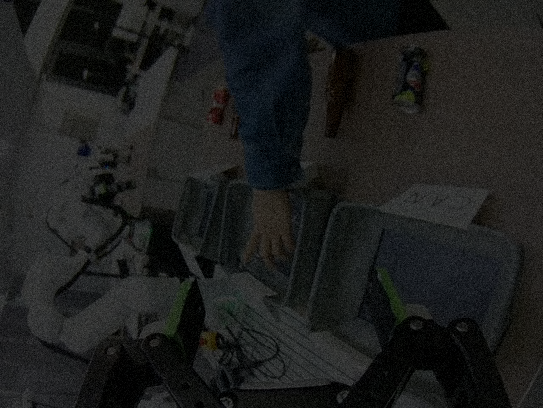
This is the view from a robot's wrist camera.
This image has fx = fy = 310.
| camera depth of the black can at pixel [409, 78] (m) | 0.440 |
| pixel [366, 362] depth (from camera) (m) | 0.387 |
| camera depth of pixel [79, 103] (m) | 4.443 |
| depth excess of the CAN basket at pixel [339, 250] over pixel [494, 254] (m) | 0.156 |
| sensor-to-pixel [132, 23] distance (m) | 3.596 |
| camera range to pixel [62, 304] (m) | 4.230 |
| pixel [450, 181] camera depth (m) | 0.415 |
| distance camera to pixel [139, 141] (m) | 2.104 |
